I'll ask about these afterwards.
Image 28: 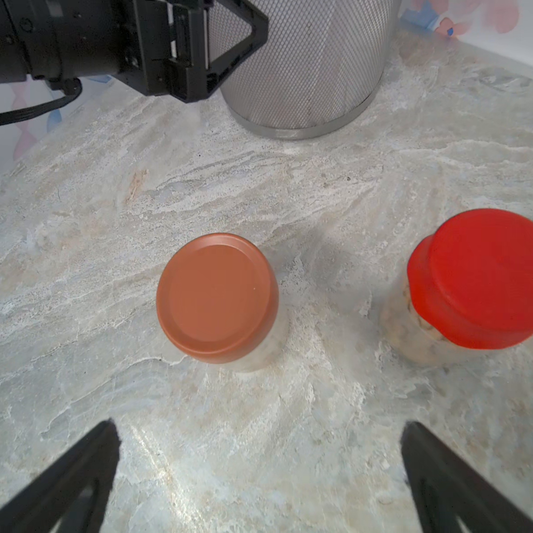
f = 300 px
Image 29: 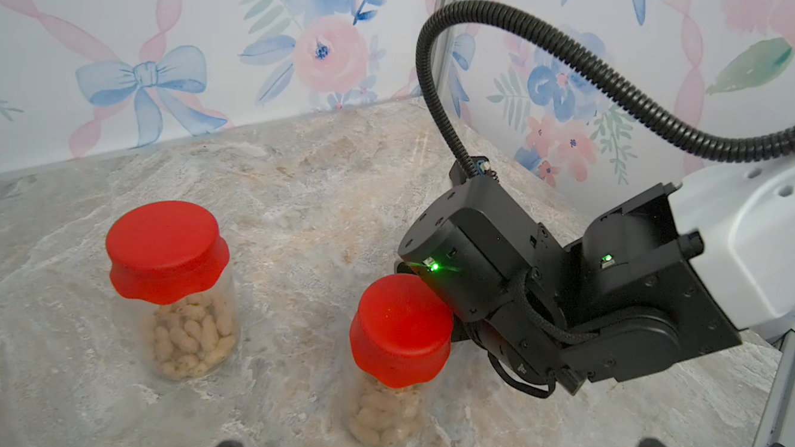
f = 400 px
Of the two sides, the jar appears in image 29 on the left.
